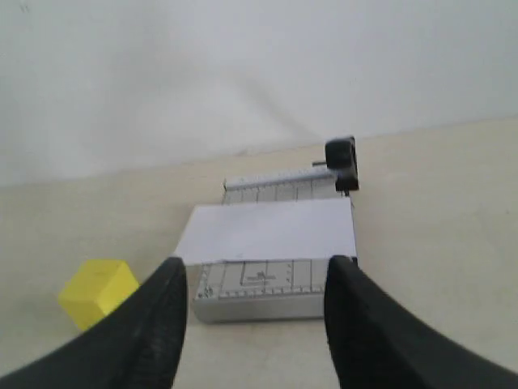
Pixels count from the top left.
- Could you tell me how far to the left or right the paper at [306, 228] is from the fingers? (Unit: cm) Spell it out.
- Six centimetres right.
- Identify whether the cube is left or right of the gripper in the image.
- Left.
- Approach-axis distance from fingertips to the paper, please. (Unit: cm) Spell it out.
- Thirty-four centimetres.
